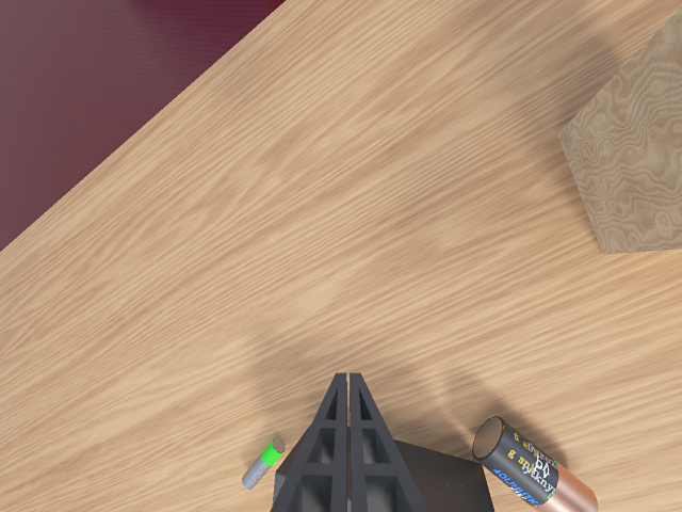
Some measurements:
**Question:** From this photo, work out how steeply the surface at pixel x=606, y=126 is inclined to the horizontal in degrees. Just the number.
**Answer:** 90

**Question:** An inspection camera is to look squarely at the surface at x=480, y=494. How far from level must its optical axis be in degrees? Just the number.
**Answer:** 0

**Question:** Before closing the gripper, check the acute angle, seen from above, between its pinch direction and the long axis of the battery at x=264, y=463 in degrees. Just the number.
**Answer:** 51

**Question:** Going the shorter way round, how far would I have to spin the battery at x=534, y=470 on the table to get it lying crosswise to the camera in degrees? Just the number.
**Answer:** 36

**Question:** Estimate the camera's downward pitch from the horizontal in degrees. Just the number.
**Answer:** 72

